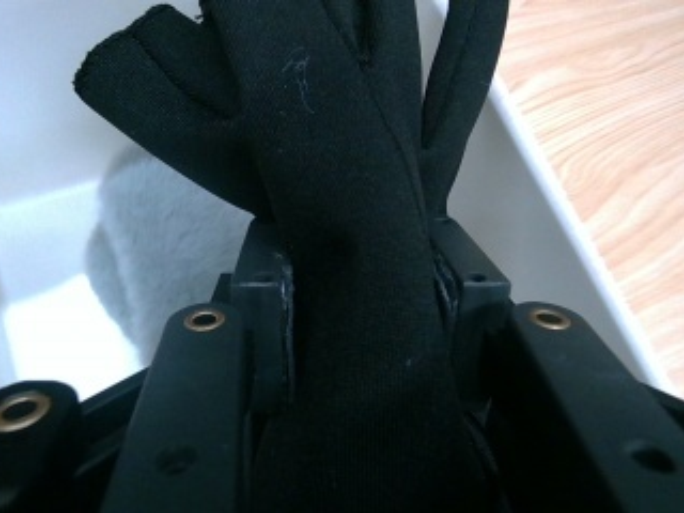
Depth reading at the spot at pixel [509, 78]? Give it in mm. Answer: 346 mm
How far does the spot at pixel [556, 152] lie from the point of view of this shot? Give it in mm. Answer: 333 mm
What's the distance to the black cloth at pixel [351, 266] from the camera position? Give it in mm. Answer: 87 mm
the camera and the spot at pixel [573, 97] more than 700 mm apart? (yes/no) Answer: no
